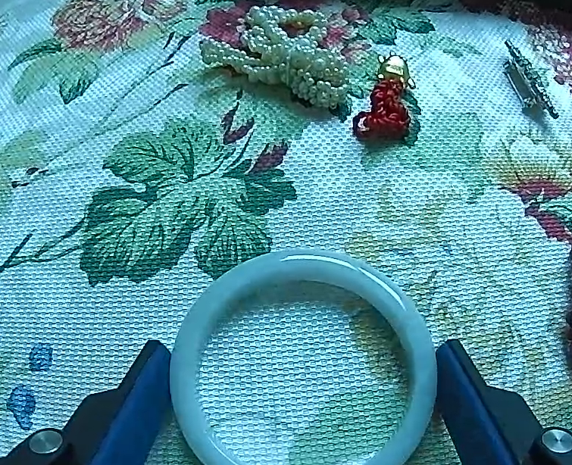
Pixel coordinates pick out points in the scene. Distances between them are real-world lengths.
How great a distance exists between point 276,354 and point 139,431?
4.7 centimetres

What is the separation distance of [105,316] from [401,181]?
0.104 meters

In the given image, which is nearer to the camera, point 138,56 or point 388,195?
point 388,195

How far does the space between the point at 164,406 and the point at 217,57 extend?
0.124 m

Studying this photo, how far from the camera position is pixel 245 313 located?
0.132 meters

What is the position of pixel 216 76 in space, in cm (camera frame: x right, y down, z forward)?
(-2.8, -6.2, 17.8)

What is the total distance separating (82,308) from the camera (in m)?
0.133

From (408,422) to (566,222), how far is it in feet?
0.300

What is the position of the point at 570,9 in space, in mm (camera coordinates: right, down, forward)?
(159, -126, 205)

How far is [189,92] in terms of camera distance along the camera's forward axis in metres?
0.174

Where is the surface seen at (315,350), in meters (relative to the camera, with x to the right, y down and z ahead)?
(0.008, 0.033, 0.127)

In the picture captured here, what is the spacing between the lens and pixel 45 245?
0.472 ft

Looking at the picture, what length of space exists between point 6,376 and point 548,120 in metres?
0.220

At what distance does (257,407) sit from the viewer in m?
0.119

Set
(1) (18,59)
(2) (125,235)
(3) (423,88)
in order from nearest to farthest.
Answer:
1. (2) (125,235)
2. (3) (423,88)
3. (1) (18,59)

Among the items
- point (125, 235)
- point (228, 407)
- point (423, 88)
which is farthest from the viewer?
point (423, 88)

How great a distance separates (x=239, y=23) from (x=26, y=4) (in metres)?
0.139

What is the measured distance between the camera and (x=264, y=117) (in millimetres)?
167

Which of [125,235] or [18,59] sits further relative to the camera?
[18,59]

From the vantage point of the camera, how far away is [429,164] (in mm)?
155

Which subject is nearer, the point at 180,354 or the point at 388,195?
the point at 180,354

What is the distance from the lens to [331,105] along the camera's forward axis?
0.164m

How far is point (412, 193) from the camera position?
15.0cm
